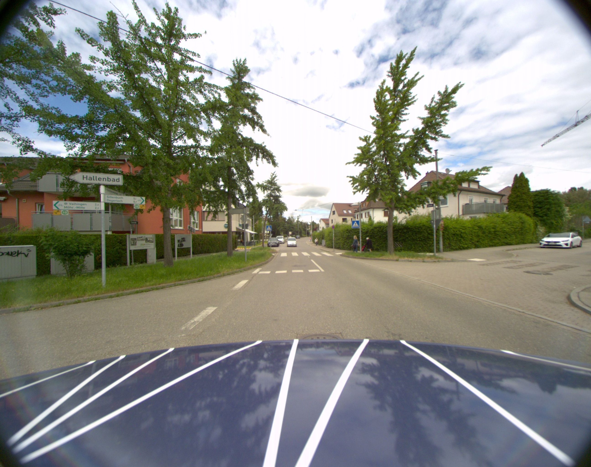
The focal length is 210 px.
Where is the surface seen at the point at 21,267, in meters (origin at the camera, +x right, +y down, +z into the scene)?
(-9.73, 1.11, 7.33)

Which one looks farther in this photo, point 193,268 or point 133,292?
point 193,268

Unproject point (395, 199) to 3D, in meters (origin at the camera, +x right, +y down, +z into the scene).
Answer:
(7.14, -2.61, 14.98)

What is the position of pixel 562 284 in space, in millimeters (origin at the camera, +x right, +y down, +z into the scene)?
(9182, 1681, 7173)

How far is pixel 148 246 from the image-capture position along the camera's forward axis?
1098cm

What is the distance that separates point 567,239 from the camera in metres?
18.3

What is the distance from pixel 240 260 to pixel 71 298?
7337 millimetres

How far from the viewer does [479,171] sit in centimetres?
1310

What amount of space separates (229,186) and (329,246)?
1967 centimetres

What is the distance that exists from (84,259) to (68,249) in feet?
2.68

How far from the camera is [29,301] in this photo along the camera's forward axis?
5.33 metres

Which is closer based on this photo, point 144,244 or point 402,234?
point 144,244

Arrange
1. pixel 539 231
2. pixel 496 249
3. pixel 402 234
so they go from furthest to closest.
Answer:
1. pixel 539 231
2. pixel 496 249
3. pixel 402 234

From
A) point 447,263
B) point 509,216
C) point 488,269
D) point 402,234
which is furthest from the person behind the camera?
point 509,216

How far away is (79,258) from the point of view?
760 cm

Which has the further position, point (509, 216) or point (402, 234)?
point (509, 216)

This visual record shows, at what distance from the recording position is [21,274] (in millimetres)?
7339

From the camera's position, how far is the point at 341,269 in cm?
1039

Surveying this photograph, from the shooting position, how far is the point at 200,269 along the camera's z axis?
9227 mm

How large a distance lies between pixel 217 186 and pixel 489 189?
40931mm

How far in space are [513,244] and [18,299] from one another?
3407cm

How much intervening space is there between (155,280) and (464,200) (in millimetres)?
35227

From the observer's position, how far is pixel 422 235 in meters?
16.3
